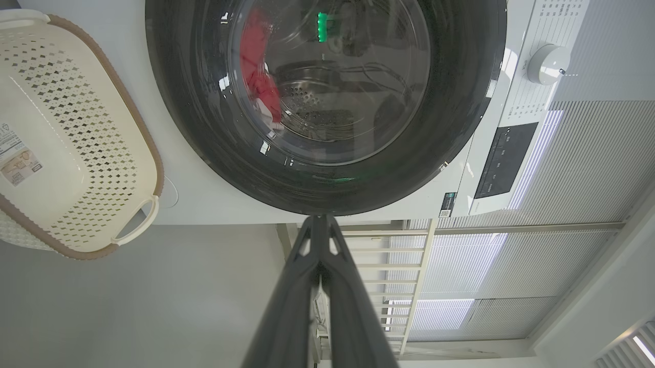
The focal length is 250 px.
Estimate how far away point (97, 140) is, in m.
0.398
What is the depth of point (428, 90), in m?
0.349
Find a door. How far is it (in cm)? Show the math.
Pixel: (194, 127)
Opposite edges: (167, 107), (484, 107)
Size in the image = 484 − 167 = 317 px
True size ≈ 44.6 cm
Distance = focal length × true size ÷ size in the image = 250 × 44.6 ÷ 317 = 35.2 cm
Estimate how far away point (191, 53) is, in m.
0.318
